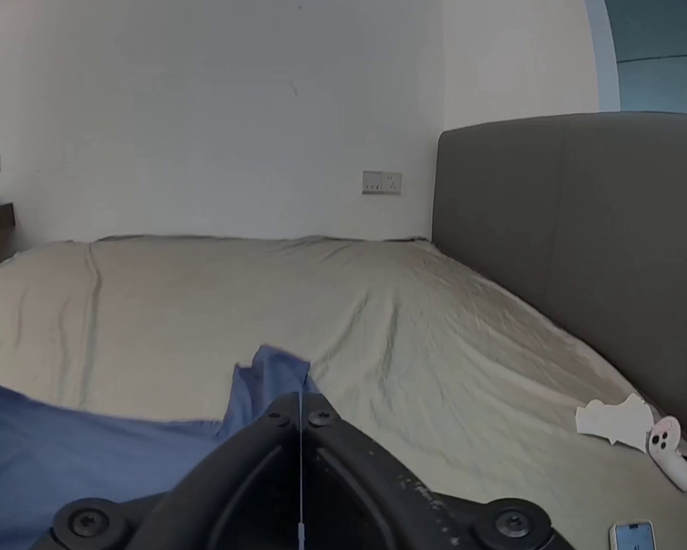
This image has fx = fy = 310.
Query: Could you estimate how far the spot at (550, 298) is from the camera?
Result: The spot at (550, 298) sits about 66.1 cm away.
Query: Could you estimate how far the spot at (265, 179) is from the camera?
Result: The spot at (265, 179) sits about 122.8 cm away.
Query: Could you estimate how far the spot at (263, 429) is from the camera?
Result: The spot at (263, 429) sits about 8.1 cm away.
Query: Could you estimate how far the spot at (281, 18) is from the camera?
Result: The spot at (281, 18) sits about 98.4 cm away.
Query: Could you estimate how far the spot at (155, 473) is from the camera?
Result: The spot at (155, 473) sits about 25.4 cm away.
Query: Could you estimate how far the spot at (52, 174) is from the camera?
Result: The spot at (52, 174) sits about 99.8 cm away.
